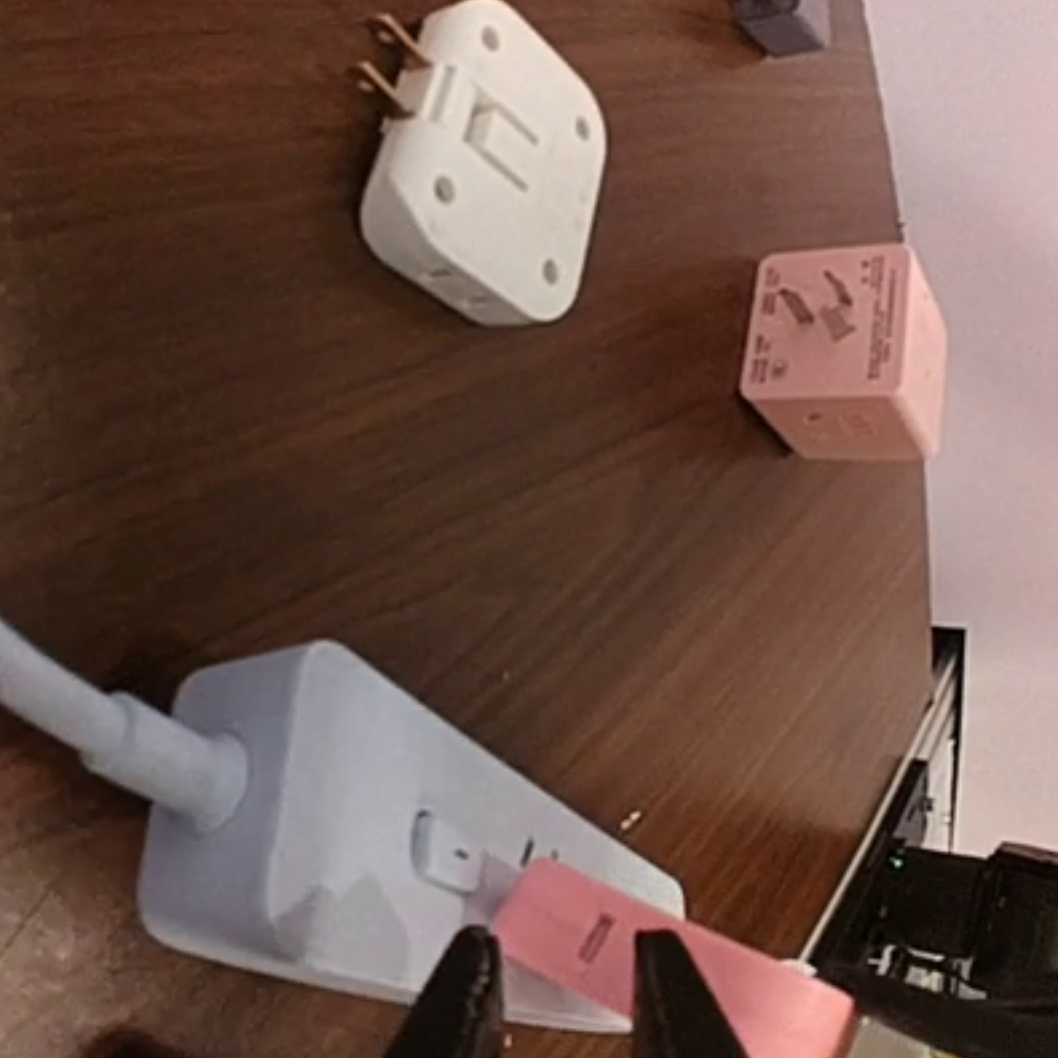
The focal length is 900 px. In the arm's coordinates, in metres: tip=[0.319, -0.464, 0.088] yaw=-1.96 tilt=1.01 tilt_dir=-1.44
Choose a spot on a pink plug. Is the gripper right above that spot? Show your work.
Pink plug: pixel (569, 928)
Spot straight below the gripper: (387, 900)
Gap right in the image ≈ 0.023 m
Gap up in the image ≈ -0.008 m
Image right, in the arm's axes = (cos(yaw), sin(yaw)) = (cos(-1.96), sin(-1.96)) = (-0.379, -0.925)
Image up, in the arm's axes = (-sin(yaw), cos(yaw)) = (0.925, -0.379)
Move = gap right · image right + gap up · image up = 0.023 · (-0.379, -0.925) + (-0.008) · (0.925, -0.379) = (-0.016, -0.018) m
Target = tip + move = (0.319, -0.464) + (-0.016, -0.018) = (0.303, -0.482) m
Length of the move = √((-0.016)² + (-0.018)²) = 0.024 m
Lined up (within 0.02 m)? 0.024 ≥ 0.02, so no
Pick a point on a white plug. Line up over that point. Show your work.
White plug: pixel (486, 180)
Spot straight below the gripper: (387, 900)
Gap right in the image ≈ 0.057 m
Gap up in the image ≈ 0.120 m
Image right, in the arm's axes = (cos(yaw), sin(yaw)) = (cos(-1.96), sin(-1.96)) = (-0.379, -0.925)
Image up, in the arm's axes = (-sin(yaw), cos(yaw)) = (0.925, -0.379)
Move = gap right · image right + gap up · image up = 0.057 · (-0.379, -0.925) + 0.120 · (0.925, -0.379) = (0.089, -0.098) m
Target = tip + move = (0.319, -0.464) + (0.089, -0.098) = (0.408, -0.562) m
Length of the move = √(0.089² + (-0.098)²) = 0.132 m
Lined up to begin with (within 0.02 m)? 0.132 ≥ 0.02, so no
